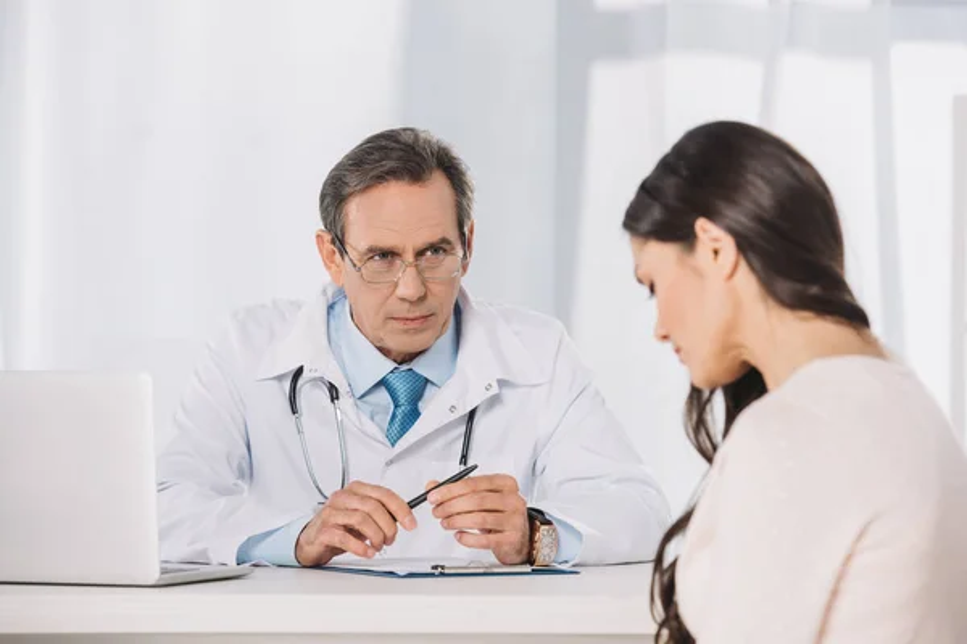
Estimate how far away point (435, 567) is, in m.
2.744
